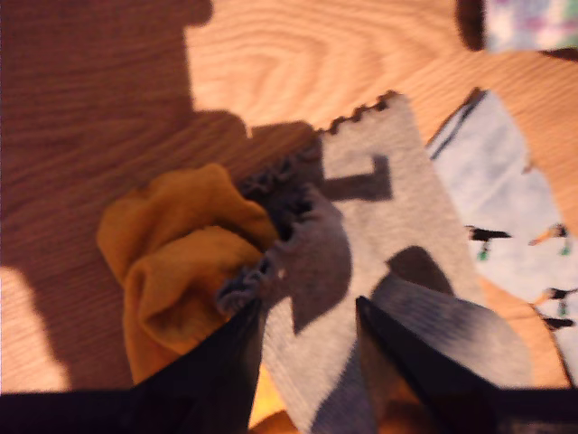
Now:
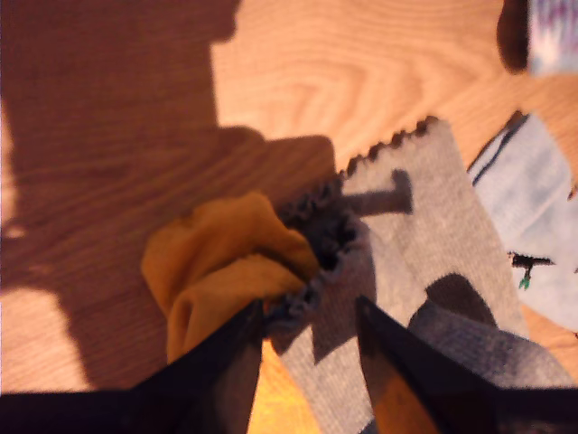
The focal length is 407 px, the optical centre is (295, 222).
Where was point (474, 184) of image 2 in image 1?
[433, 159]
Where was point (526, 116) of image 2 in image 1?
[485, 92]
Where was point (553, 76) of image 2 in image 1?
[511, 53]
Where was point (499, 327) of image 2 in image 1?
[458, 298]
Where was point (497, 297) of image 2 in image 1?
[455, 269]
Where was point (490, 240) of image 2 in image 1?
[448, 213]
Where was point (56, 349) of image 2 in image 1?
[11, 323]
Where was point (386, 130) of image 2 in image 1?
[347, 104]
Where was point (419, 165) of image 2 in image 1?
[379, 140]
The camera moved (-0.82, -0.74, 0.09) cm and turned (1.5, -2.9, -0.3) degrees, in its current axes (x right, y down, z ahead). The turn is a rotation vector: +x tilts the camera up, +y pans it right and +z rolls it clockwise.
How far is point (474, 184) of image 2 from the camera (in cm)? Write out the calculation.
In image 1: (433, 159)
Lens distortion: small
With the camera's turn undone = (433, 159) rotated by (-1.5, 2.9, 0.3) degrees = (456, 170)
Shift in x = 456 − 474 = -18 px
Pixels from centre = 456 − 295 = 161 px
Depth = (focal length × move right − pixels from centre × move ahead) ÷ shift = (407 × (-0.82) − 161 × 0.09) ÷ (-18) = (-333.74 − 14.49) ÷ (-18) = -348.23 ÷ (-18) = 19.3 cm
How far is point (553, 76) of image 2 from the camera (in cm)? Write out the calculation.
In image 1: (511, 53)
Lens distortion: small
With the camera's turn undone = (511, 53) rotated by (-1.5, 2.9, 0.3) degrees = (537, 62)
Shift in x = 537 − 553 = -16 px
Pixels from centre = 537 − 295 = 242 px
Depth = (focal length × move right − pixels from centre × move ahead) ÷ shift = (407 × (-0.82) − 242 × 0.09) ÷ (-16) = (-333.74 − 21.78) ÷ (-16) = -355.52 ÷ (-16) = 22.2 cm
